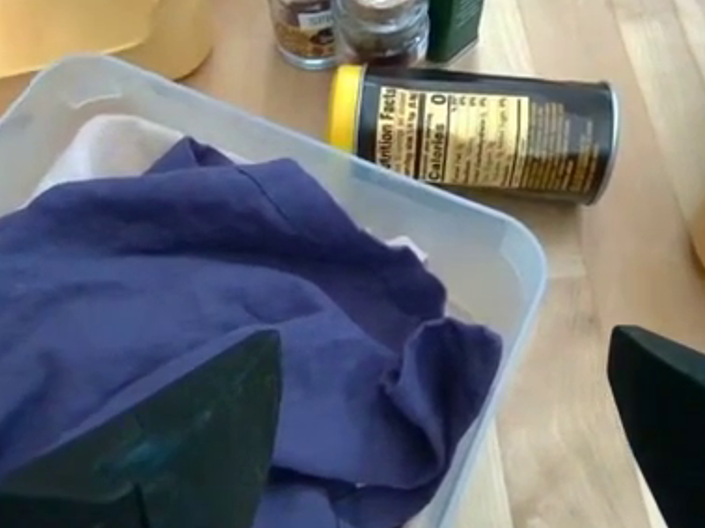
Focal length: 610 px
Question: what depth is the yellow-lidded jar at
Reply in plain English.
Answer: About 22.7 centimetres.

Question: what depth is the purple cloth at
Reply in plain English.
Answer: About 17.1 centimetres.

Question: check: width of the yellow-lidded jar < 3 centimetres? Write 1 for yes and 0 for no.
Answer: 0

